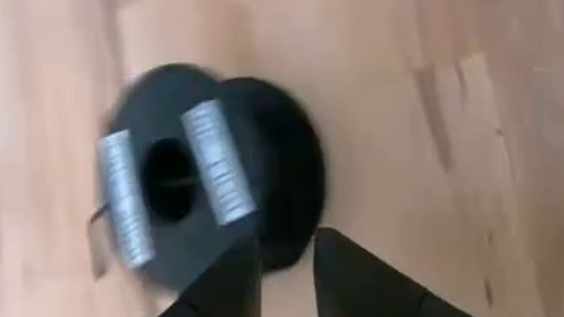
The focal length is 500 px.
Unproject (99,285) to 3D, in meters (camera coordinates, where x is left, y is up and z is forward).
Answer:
(0.083, -0.057, 0.217)

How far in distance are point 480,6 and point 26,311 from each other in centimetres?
25.4

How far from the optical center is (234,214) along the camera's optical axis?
0.132 metres

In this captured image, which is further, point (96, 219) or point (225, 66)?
point (96, 219)

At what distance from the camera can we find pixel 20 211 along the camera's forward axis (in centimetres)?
25.8

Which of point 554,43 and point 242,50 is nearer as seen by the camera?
point 554,43

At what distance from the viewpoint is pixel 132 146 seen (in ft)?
0.504

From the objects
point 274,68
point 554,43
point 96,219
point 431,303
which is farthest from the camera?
point 96,219

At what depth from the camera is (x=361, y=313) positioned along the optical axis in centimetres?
7.7

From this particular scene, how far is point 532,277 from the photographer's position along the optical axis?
0.121 metres

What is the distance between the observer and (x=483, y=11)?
12.9cm

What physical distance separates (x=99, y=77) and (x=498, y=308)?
181 mm

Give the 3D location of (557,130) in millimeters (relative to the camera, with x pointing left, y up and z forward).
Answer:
(-63, 6, 119)

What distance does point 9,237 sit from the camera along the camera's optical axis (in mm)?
264

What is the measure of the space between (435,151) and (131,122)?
0.298 ft

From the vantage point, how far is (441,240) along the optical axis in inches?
5.26

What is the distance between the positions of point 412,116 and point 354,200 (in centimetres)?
2.9

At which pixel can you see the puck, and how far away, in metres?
(206, 183), 0.136 metres
